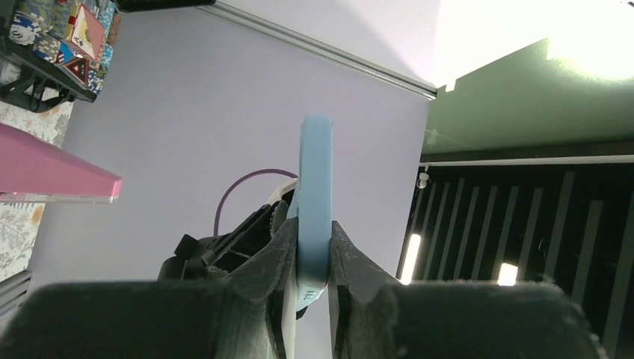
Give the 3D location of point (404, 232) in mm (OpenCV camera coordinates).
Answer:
(271, 156, 1018)

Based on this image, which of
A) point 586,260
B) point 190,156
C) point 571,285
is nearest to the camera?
point 190,156

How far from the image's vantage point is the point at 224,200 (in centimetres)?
85.7

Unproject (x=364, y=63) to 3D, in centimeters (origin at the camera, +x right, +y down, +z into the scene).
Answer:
(13.7, -35.7, 95.7)

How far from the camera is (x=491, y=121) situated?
70.24 inches

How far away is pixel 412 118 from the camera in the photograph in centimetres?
102.3

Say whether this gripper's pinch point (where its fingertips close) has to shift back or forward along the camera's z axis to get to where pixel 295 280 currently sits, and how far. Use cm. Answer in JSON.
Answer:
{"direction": "back", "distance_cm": 4.1}

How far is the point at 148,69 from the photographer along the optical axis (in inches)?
31.25

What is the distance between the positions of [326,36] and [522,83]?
97.1 cm

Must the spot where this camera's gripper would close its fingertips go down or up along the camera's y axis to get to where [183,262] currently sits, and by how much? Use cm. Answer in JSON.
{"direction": "down", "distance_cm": 8.1}

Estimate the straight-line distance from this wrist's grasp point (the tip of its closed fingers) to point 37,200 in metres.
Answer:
0.490

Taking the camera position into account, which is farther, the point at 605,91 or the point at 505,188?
the point at 505,188

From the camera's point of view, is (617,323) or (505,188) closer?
(617,323)

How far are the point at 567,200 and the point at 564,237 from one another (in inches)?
7.97

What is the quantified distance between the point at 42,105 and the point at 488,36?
3.023ft

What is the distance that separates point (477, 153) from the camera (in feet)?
7.428

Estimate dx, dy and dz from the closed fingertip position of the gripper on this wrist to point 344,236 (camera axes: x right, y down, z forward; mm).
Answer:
(11, 1, -34)

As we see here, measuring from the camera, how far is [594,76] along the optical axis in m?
1.159

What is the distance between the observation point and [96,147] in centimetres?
76.3

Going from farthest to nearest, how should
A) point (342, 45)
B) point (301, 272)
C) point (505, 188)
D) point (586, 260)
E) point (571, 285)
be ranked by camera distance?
point (505, 188)
point (571, 285)
point (586, 260)
point (342, 45)
point (301, 272)

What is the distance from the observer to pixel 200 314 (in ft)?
0.110

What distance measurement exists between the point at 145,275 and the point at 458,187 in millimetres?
2320

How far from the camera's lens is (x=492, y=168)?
7.393ft

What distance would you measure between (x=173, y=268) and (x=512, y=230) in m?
2.159

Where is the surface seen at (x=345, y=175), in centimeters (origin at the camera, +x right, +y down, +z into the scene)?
(7.9, -2.2, 95.8)

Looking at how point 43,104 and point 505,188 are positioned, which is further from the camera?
point 505,188

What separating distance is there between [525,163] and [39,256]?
2.281 meters
